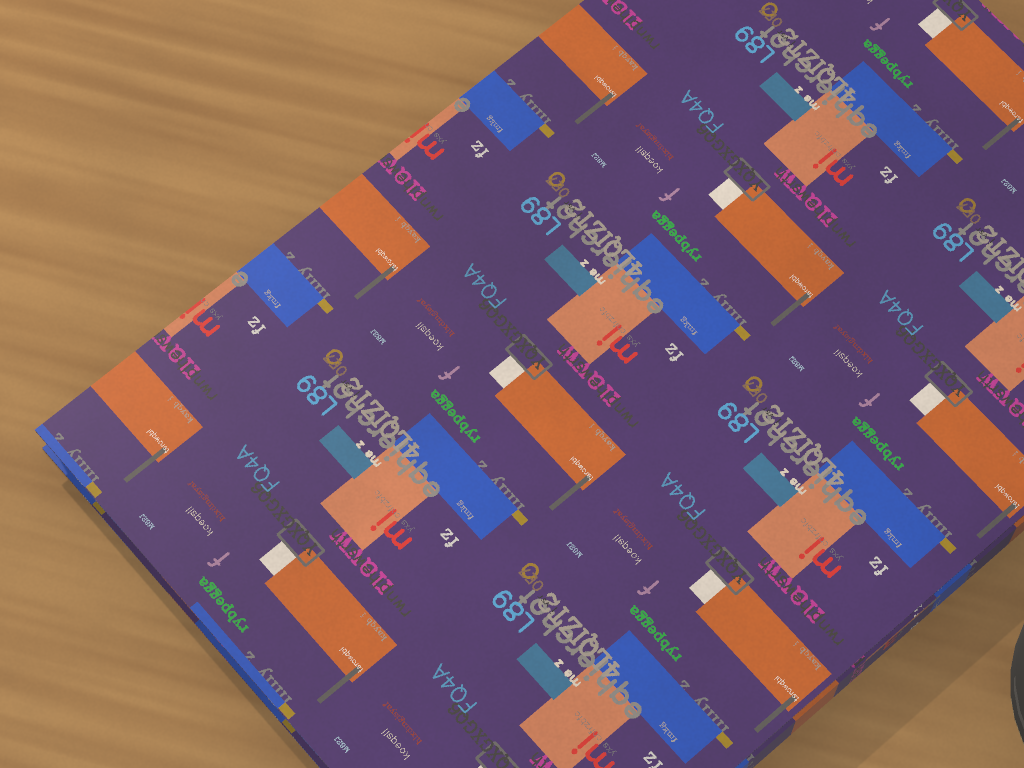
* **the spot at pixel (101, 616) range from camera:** 70.9 cm
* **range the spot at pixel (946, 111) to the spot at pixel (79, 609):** 23.7 cm
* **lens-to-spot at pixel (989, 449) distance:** 71.0 cm
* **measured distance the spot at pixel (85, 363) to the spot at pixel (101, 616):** 6.3 cm
